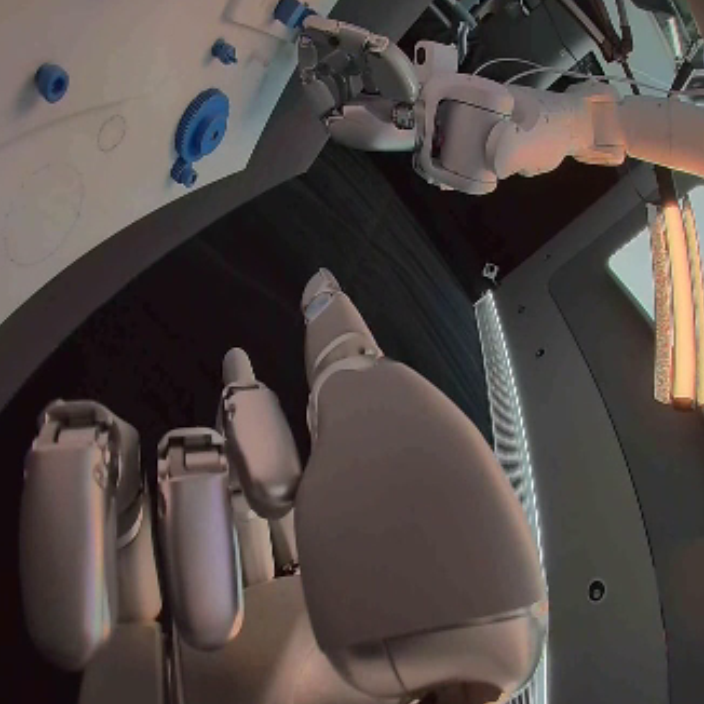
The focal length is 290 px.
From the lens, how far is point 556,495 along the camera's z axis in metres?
1.23

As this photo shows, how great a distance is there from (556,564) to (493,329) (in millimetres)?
1734

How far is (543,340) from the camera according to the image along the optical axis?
192.8cm

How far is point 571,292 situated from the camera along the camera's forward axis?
1936 mm

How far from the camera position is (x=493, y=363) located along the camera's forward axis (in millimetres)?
2201

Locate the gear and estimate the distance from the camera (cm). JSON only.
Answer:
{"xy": [199, 122], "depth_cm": 20.4}

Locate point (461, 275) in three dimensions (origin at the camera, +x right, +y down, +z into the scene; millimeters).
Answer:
(1100, -634, 2841)

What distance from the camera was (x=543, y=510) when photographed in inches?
48.35

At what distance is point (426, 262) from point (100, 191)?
92.54 inches

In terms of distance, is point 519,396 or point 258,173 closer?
point 258,173

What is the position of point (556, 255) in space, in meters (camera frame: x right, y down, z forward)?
(1.877, -0.755, 2.320)

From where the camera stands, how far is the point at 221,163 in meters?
0.31

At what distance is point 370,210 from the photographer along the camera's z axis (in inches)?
75.97

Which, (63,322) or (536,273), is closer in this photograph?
(63,322)

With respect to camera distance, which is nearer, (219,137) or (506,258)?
(219,137)

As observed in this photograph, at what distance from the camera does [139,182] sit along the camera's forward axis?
19.4cm

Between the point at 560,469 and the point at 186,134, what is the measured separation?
1774 millimetres

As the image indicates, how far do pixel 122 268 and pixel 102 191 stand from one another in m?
0.12
